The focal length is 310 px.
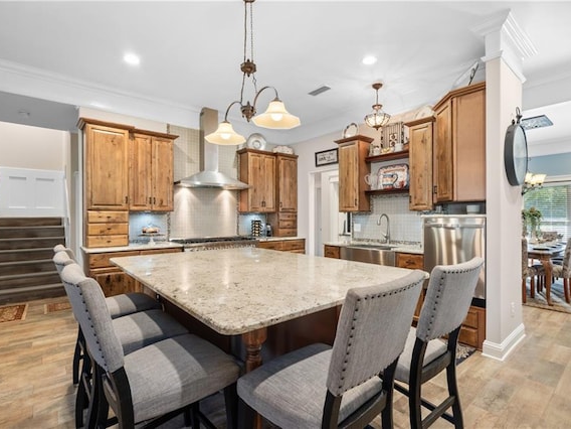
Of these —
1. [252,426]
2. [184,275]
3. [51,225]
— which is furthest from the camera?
[51,225]

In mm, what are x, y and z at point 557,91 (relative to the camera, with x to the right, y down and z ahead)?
(3028, -1370, 3365)

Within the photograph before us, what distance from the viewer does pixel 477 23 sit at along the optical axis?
2.65 m

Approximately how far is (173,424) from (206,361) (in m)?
0.85

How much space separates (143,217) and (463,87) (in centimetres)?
435

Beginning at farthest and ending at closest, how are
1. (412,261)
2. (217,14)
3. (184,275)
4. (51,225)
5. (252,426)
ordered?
1. (51,225)
2. (412,261)
3. (217,14)
4. (184,275)
5. (252,426)

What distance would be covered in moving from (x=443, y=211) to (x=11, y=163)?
28.8ft

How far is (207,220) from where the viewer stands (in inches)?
208

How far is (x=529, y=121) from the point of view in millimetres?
4743

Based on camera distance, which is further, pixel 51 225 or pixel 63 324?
pixel 51 225

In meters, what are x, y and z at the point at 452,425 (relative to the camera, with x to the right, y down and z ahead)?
(0.99, 1.25, 1.82)

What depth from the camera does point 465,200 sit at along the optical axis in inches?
118

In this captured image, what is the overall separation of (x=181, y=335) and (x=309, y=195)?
443 centimetres

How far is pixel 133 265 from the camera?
7.45 ft

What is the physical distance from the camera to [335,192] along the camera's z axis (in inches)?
250

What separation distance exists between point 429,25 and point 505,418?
3.01 meters

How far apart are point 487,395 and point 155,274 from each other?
232 centimetres

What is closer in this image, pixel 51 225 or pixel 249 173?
pixel 249 173

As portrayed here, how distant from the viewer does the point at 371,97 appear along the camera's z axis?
4.37 meters

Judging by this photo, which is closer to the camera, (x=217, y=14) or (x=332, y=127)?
(x=217, y=14)

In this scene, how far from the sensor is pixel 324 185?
6.21 metres

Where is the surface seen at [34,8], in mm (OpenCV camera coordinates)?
(-2024, -1663, 2629)

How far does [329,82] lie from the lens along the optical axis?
3.89 m
